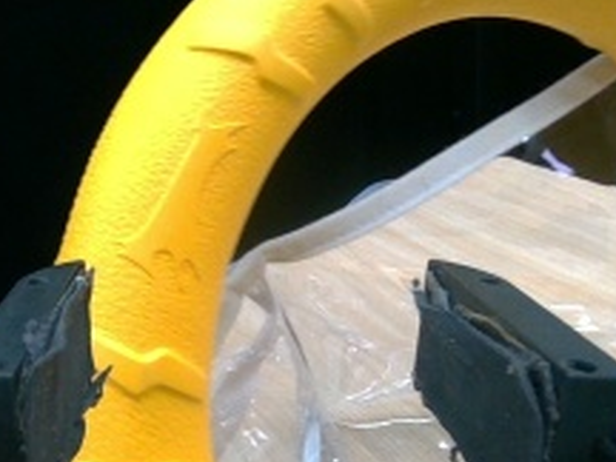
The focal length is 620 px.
Question: Taking the spot at x=597, y=292 as the closer one, how much farther is the spot at x=440, y=98, in centimeters? Tell me briefly.
Answer: Something like 110.6 cm.

Question: Okay, the spot at x=38, y=21 versus the spot at x=603, y=332: which one's closer to the camera? Answer in a sentence.
Answer: It's the spot at x=603, y=332.

Question: What's the distance to the spot at x=18, y=454 from the camera position, in centimeters? Answer in a sentence.
Answer: The spot at x=18, y=454 sits about 6.5 cm away.

Question: If you stretched a string from the spot at x=18, y=454 straight to the spot at x=440, y=98, how long would it be, in centimeters? Tell me briefly.
Answer: Approximately 155.4 cm.

Question: How much deeper does the spot at x=420, y=109 sit in the image than the spot at x=69, y=132, in centimeters? Tell me briefly.
Answer: by 40.5 cm

Question: Say how far the spot at x=38, y=21 is from the spot at x=603, y=332. [centimeters] Answer in a sentence.
Answer: It comes to 99.4 cm.

